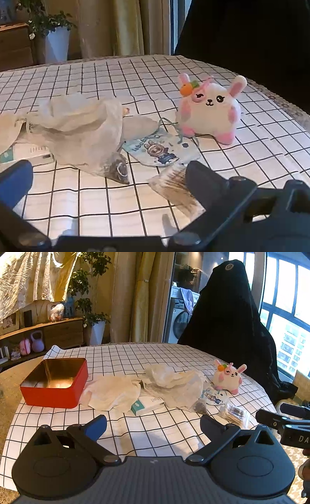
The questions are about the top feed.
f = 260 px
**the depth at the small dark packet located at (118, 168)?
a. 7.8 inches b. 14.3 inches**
b. 14.3 inches

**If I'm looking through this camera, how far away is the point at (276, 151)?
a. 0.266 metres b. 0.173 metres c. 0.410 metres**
c. 0.410 metres

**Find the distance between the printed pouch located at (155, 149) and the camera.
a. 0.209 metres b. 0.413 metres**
b. 0.413 metres

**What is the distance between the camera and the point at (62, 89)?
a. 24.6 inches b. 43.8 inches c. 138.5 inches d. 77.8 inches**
a. 24.6 inches

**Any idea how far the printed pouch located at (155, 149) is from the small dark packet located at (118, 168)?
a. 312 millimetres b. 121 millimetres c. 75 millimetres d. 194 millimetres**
c. 75 millimetres

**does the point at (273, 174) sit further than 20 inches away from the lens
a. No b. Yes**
a. No

